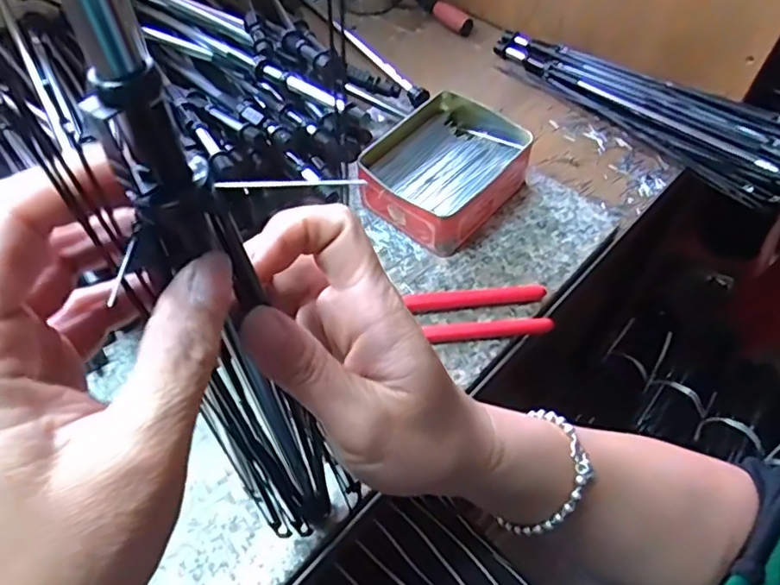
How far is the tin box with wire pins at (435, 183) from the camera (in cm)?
48.2
